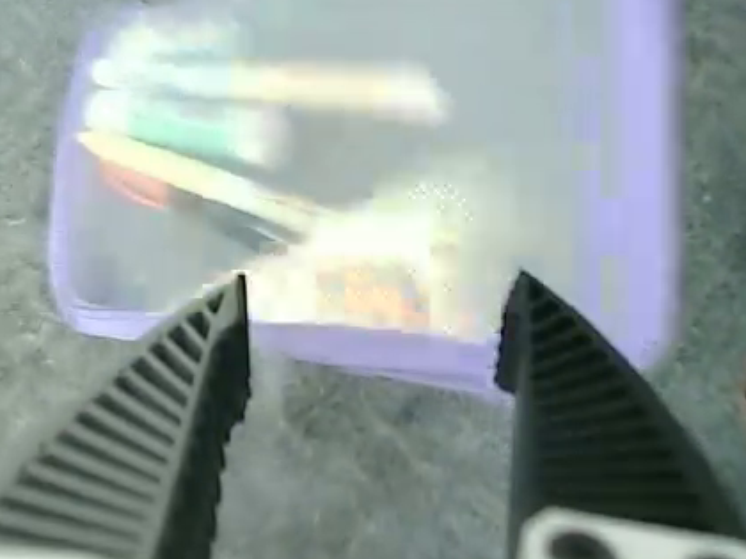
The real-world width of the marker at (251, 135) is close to 2.0cm.
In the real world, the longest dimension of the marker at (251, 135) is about 8.4cm.
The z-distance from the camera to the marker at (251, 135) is 31.6cm.
